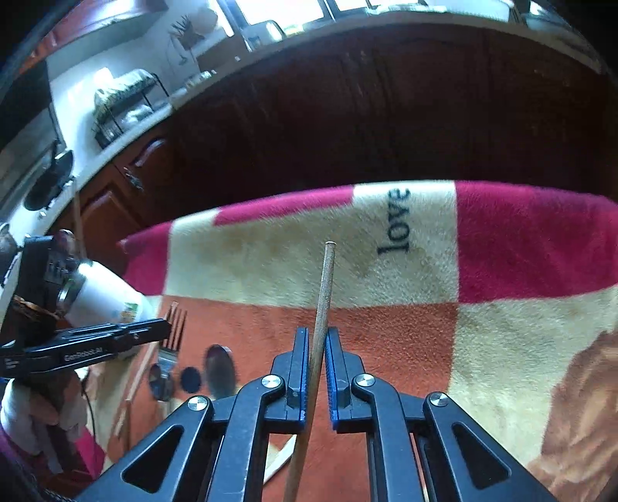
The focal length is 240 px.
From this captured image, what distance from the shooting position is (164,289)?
291 mm

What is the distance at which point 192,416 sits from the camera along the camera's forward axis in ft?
0.193

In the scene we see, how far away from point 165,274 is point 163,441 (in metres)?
0.299

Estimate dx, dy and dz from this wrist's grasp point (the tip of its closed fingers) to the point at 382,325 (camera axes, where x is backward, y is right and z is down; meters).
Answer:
(-0.034, 0.051, 0.001)

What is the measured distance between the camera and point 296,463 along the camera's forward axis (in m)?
0.082

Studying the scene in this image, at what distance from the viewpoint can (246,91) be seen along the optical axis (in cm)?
66.4

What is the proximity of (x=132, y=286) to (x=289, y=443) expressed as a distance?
0.377 meters

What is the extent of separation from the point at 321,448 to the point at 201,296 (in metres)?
0.203

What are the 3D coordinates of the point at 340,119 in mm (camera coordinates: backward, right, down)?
(-690, 103, -529)

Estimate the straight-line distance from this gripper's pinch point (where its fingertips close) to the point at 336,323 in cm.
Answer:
5.5

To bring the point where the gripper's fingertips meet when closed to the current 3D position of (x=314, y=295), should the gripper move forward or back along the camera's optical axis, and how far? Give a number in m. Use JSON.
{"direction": "forward", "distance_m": 0.065}

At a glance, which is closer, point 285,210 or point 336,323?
point 336,323

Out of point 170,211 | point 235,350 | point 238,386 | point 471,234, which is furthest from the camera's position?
point 170,211

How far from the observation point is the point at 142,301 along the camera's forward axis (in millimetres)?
276

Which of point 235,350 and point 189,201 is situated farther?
point 189,201

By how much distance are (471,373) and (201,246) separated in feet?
0.960

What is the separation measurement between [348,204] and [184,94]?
3.382ft

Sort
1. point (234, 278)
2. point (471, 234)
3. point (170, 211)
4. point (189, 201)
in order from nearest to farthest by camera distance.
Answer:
point (471, 234) < point (234, 278) < point (170, 211) < point (189, 201)

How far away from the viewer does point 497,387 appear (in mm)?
109

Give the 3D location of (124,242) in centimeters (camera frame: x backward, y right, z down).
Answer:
(-38.7, -39.1, -6.7)

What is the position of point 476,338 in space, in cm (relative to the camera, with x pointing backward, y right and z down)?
(-13.0, 11.3, 4.4)

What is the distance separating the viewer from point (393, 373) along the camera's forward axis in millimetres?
146

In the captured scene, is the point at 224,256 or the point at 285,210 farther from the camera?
the point at 224,256

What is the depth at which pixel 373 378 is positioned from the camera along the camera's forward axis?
0.264 feet

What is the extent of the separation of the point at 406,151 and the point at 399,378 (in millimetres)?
803

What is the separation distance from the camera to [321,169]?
0.902m

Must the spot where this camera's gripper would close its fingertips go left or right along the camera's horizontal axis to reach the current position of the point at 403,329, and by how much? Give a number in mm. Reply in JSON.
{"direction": "right", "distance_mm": 64}
